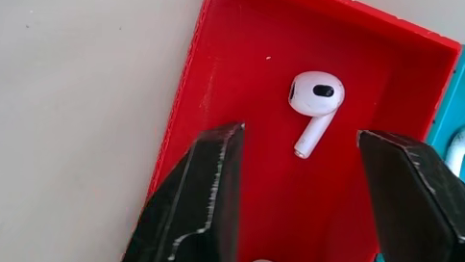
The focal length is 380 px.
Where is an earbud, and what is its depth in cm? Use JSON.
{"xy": [310, 103], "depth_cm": 12.3}
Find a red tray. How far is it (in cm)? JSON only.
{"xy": [232, 58], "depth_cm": 12.4}
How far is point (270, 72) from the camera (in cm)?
12.8
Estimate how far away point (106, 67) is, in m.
0.119
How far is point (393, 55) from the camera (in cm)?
13.1
